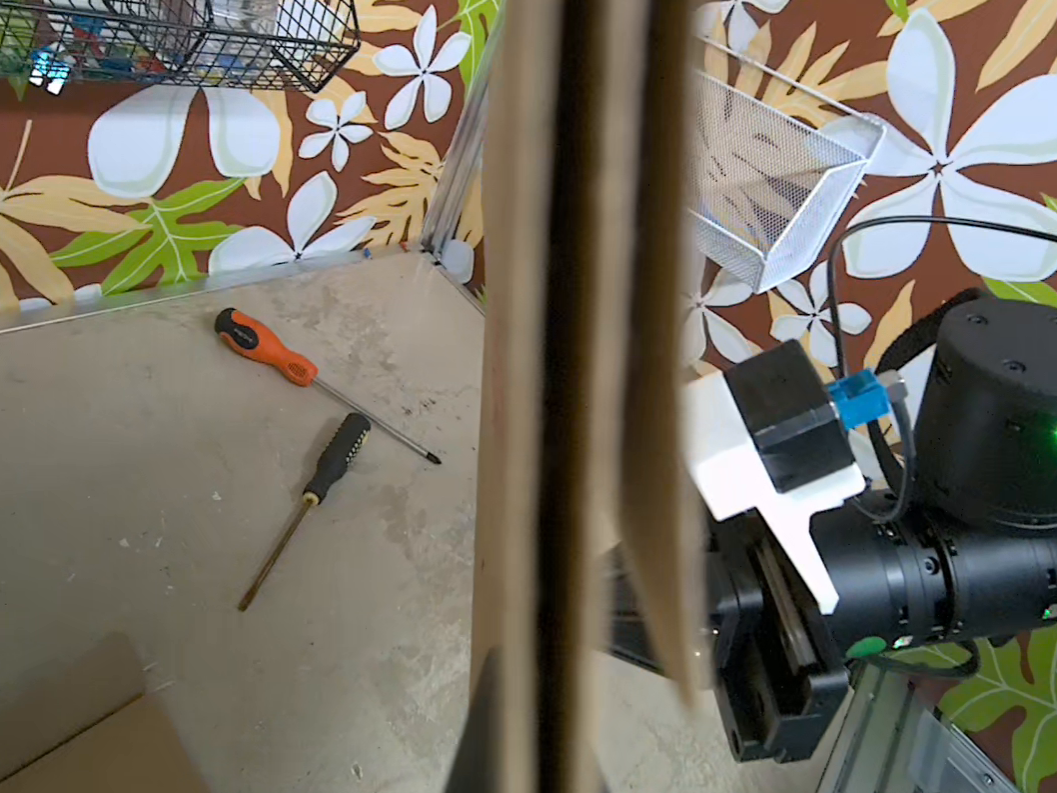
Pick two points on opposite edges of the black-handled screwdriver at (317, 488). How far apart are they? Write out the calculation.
Real size ≈ 18.1 cm
Opposite edges: (245, 609), (362, 415)
Apparent size = sqrt((362 - 245)^2 + (609 - 415)^2) = 227 px
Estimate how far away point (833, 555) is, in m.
0.25
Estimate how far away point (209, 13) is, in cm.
55.5
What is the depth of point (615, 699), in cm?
55.4
